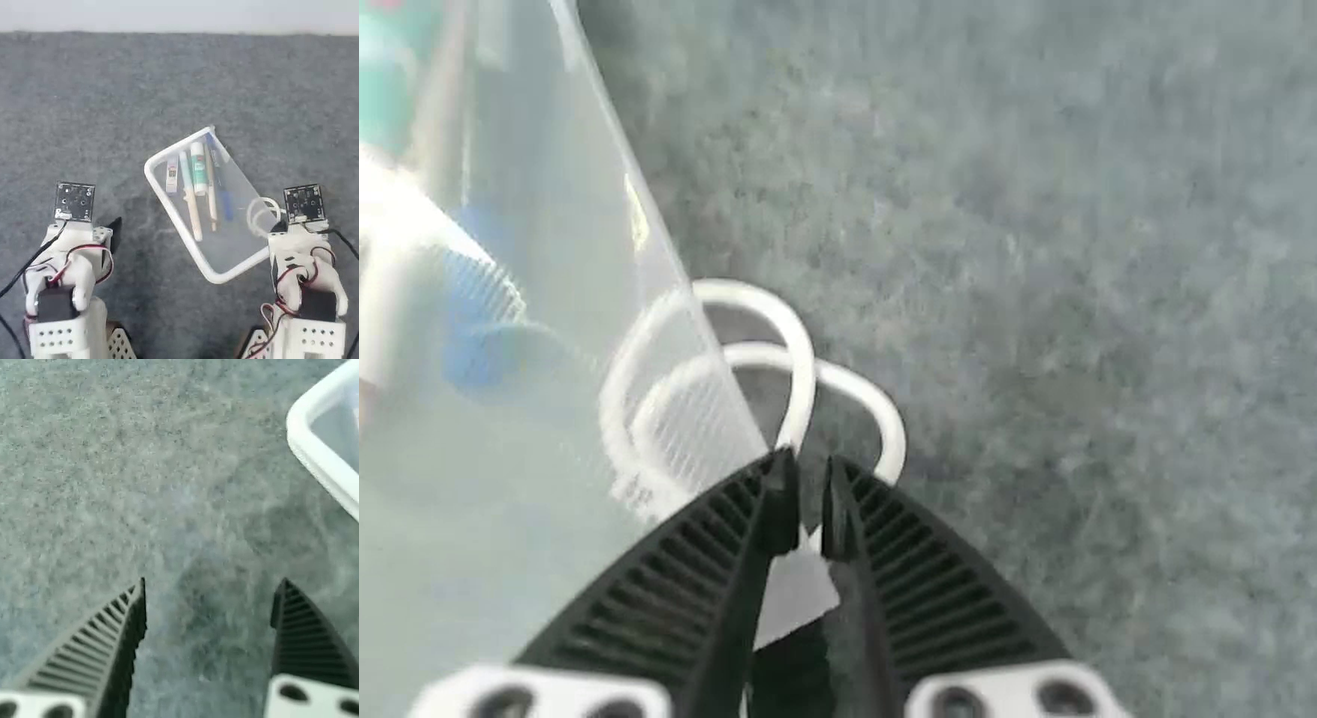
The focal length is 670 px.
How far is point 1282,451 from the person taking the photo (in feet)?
0.606

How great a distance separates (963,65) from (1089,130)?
1.76 inches

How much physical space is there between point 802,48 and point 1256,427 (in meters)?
0.172

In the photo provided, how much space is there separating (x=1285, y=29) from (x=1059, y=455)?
0.190 m

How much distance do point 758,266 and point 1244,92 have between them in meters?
0.177

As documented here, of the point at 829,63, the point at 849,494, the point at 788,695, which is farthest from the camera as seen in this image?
the point at 829,63

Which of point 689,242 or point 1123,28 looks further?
point 1123,28

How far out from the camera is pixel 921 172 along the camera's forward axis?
0.199m

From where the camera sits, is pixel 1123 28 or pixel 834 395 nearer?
pixel 834 395

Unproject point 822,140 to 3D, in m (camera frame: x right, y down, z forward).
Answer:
(-0.009, -0.065, 0.198)

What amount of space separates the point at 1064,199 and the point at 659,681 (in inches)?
6.84

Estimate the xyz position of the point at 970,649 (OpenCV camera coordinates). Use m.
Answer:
(0.015, 0.036, 0.084)

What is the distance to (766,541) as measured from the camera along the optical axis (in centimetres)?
11.7

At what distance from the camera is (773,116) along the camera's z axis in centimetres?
19.9

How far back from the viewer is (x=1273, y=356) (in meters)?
0.195

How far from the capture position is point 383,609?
0.138m

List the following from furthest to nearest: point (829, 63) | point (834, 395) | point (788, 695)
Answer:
point (829, 63) > point (834, 395) > point (788, 695)

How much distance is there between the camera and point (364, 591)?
138 mm

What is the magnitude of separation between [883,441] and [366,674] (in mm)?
119

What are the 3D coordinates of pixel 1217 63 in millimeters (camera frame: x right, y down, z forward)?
(125, -101, 231)

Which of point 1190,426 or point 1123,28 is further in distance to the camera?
point 1123,28

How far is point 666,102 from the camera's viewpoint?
0.638 ft

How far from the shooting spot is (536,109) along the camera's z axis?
180 mm
